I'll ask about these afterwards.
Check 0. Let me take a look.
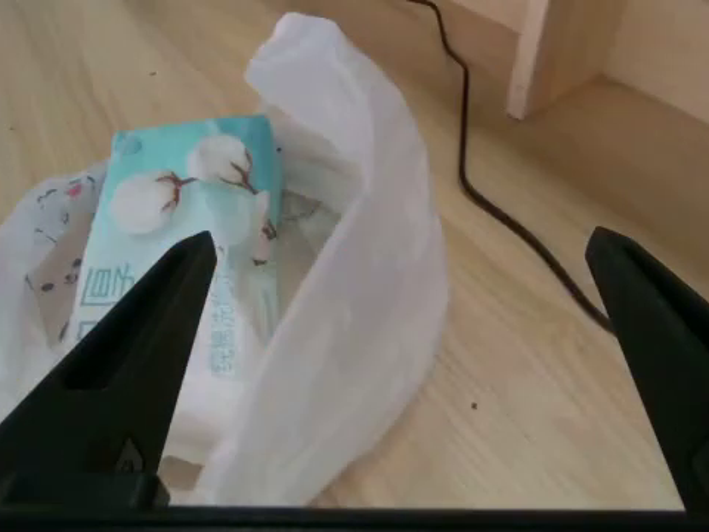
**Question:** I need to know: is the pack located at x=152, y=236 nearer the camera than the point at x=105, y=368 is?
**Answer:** No

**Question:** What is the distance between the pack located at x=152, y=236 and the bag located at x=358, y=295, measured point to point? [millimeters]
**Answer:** Roughly 106 mm.

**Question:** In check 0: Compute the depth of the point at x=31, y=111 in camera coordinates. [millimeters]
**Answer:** That's 449 mm.

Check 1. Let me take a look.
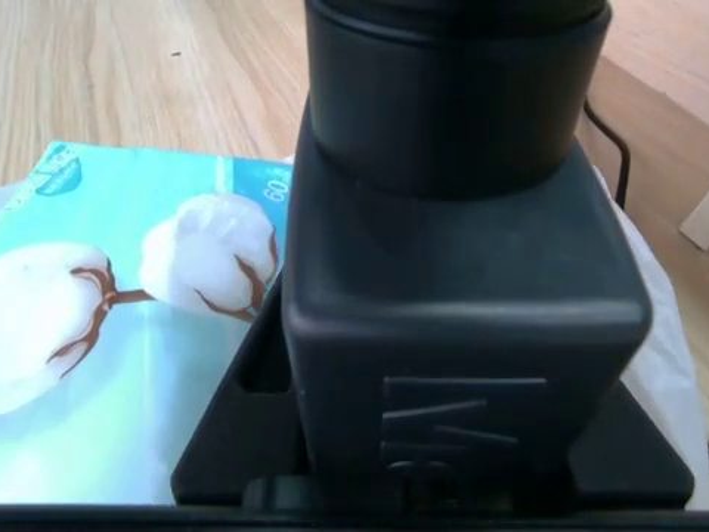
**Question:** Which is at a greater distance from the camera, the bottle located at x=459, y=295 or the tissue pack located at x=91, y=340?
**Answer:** The tissue pack is the farther one.

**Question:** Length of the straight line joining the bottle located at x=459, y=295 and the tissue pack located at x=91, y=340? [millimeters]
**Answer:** It comes to 100 mm.

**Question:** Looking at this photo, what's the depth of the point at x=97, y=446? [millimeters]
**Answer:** Close to 103 mm.

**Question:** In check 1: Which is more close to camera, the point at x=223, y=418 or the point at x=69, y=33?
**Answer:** The point at x=223, y=418 is the nearer one.

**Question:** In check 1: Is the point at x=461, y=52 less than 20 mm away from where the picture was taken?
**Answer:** No

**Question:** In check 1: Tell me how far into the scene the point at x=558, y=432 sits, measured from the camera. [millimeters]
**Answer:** Depth: 62 mm.

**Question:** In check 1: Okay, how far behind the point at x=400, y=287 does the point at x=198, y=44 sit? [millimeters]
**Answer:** by 316 mm

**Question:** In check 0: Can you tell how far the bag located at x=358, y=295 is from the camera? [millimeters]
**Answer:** Close to 223 mm.

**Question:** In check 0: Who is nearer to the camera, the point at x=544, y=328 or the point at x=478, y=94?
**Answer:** Looks like the point at x=544, y=328.

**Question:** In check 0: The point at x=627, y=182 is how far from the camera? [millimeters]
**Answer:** Close to 359 mm.

